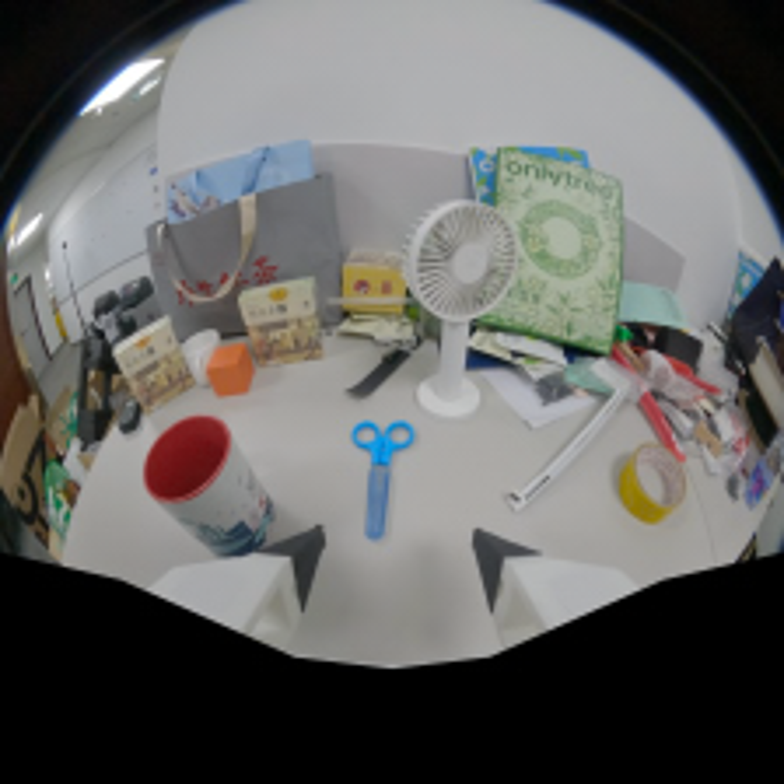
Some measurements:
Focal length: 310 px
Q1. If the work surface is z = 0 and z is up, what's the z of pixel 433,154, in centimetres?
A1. 27.5

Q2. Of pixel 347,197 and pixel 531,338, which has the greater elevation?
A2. pixel 347,197

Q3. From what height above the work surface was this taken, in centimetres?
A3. 23.0

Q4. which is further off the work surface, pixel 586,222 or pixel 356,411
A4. pixel 586,222

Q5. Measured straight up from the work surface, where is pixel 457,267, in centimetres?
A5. 15.7

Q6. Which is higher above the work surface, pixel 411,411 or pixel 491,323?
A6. pixel 491,323

